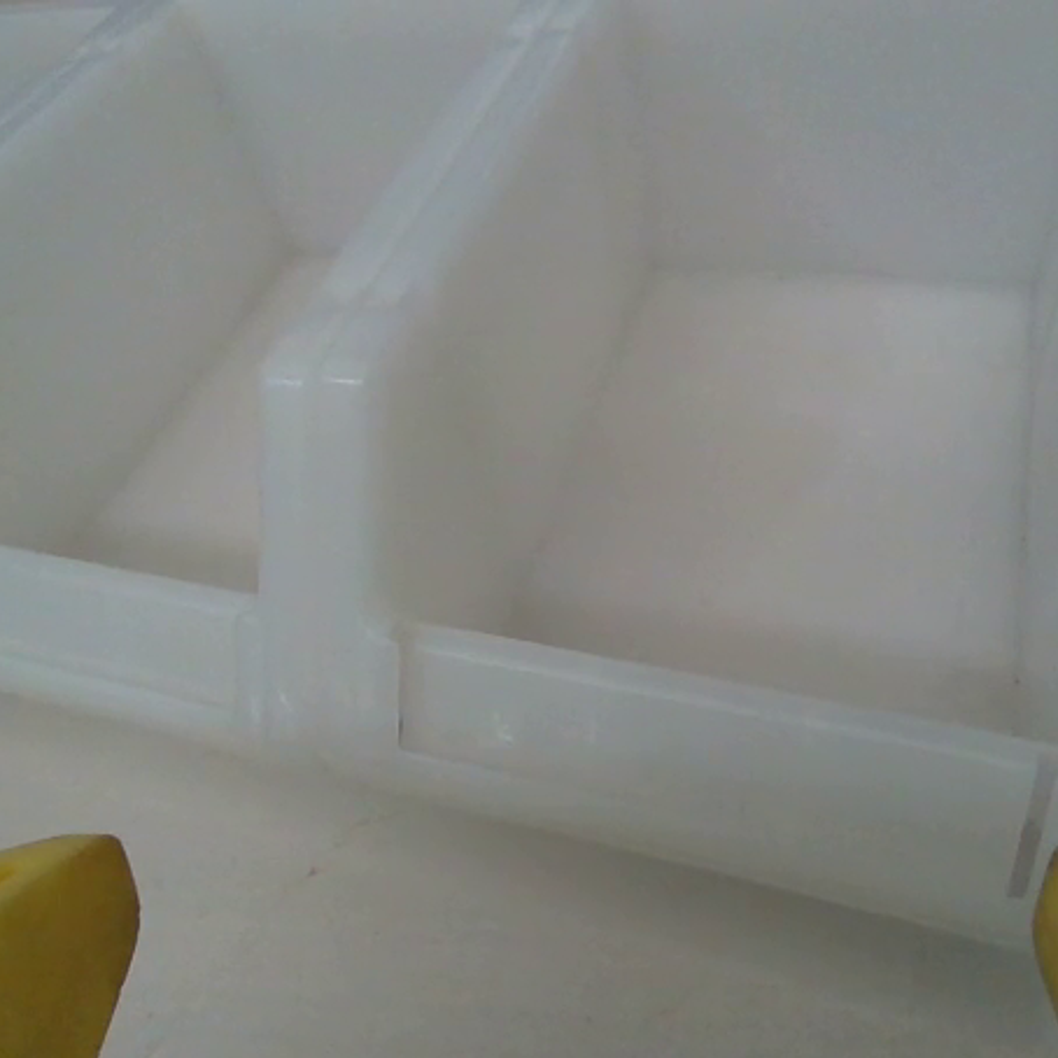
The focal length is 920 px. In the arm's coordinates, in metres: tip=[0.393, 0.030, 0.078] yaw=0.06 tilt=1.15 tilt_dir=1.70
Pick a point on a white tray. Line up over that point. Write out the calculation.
White tray: pixel (718, 749)
Where the gripper would land: (648, 1027)
Offset right in the image ≈ 0.014 m
Offset up in the image ≈ 0.024 m
Image right, in the arm's axes = (cos(yaw), sin(yaw)) = (cos(0.06), sin(0.06)) = (0.998, 0.060)
Image up, in the arm's axes = (-sin(yaw), cos(yaw)) = (-0.060, 0.998)
Move = offset right × image right + offset up × image up = 0.014 × (0.998, 0.060) + 0.024 × (-0.060, 0.998) = (0.013, 0.025) m
Target = tip + move = (0.393, 0.030) + (0.013, 0.025) = (0.406, 0.055) m
Length of the move = √(0.013² + 0.025²) = 0.028 m
Lined up to begin with (within 0.02 m)? 0.028 ≥ 0.02, so no
